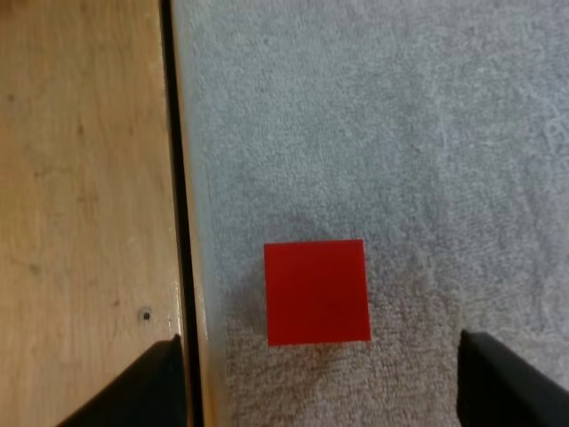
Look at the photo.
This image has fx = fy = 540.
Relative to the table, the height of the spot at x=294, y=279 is forty-one millimetres.
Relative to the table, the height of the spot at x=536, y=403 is one hundred sixty-two millimetres.
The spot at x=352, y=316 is forty millimetres above the table.
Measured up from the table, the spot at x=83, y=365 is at zero millimetres.
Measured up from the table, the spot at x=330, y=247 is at forty millimetres.
